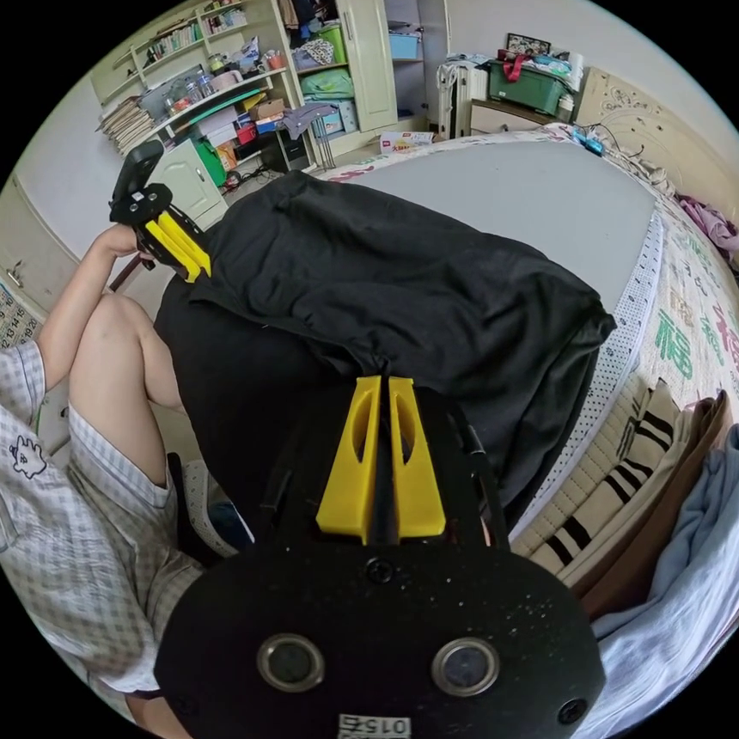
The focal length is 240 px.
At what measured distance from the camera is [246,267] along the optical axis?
1.305 ft

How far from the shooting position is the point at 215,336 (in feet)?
1.126

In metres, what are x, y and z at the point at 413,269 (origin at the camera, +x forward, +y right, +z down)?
(0.307, 0.058, -0.134)

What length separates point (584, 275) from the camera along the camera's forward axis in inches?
11.75

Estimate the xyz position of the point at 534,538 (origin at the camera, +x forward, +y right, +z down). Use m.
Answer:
(0.188, 0.181, 0.185)

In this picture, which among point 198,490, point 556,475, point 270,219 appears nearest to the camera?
point 556,475

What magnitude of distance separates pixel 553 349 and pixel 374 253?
0.268m

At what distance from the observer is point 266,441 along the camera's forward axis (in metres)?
0.263

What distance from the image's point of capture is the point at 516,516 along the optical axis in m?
0.191

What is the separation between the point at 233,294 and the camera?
371mm

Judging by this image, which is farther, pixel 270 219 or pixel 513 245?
pixel 270 219

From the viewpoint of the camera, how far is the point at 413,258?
30.4 cm

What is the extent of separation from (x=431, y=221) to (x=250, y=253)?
1.100ft

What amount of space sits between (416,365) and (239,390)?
0.230 metres

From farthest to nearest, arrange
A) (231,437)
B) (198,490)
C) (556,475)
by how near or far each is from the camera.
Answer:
(198,490) > (231,437) > (556,475)

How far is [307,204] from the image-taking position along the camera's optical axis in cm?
40.3

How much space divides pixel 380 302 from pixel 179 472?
3.071 feet

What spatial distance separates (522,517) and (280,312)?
40.0 cm

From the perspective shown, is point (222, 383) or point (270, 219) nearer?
point (222, 383)

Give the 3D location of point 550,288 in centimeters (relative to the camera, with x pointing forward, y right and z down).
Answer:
(25.9, 23.8, -11.3)

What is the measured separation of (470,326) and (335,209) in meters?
0.319

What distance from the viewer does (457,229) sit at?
31.4 cm
